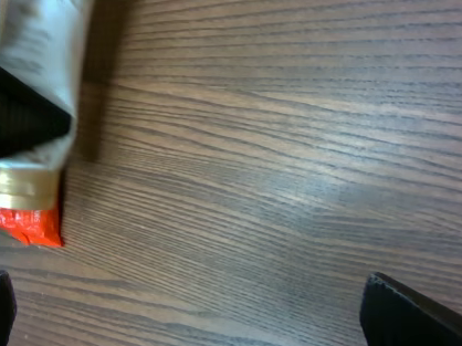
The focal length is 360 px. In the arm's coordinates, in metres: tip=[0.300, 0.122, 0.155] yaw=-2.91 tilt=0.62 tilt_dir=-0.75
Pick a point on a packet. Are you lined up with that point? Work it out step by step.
Packet: at (38, 1)
Going straight down, the gripper lands at: (275, 228)
Gap right in the image: about -0.148 m
Gap up in the image: about 0.153 m
Image right, in the arm's axes = (cos(yaw), sin(yaw)) = (cos(-2.91), sin(-2.91)) = (-0.973, -0.230)
Image up, in the arm's axes = (-sin(yaw), cos(yaw)) = (0.230, -0.973)
Move = gap right * image right + gap up * image up = -0.148 * (-0.973, -0.230) + 0.153 * (0.230, -0.973) = (0.179, -0.115) m
Target = tip + move = (0.300, 0.122) + (0.179, -0.115) = (0.479, 0.007) m
Distance to move = sqrt(0.179^2 + (-0.115)^2) = 0.213 m
Lined up (within 0.02 m)? 0.213 >= 0.02, so no
